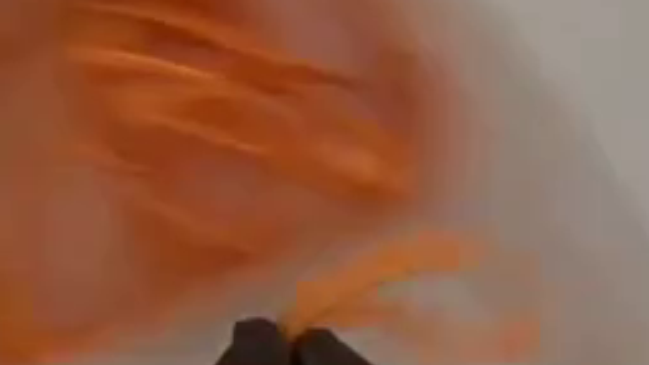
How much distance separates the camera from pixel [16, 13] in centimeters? 22 centimeters
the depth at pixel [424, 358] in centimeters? 23 centimeters
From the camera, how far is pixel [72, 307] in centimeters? 23 centimeters
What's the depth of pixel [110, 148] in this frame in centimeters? 24 centimeters
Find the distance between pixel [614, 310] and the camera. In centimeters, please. 22 centimeters
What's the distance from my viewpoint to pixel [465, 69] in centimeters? 23 centimeters
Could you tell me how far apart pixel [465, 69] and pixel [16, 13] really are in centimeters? 13 centimeters
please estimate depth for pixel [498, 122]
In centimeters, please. 23 centimeters
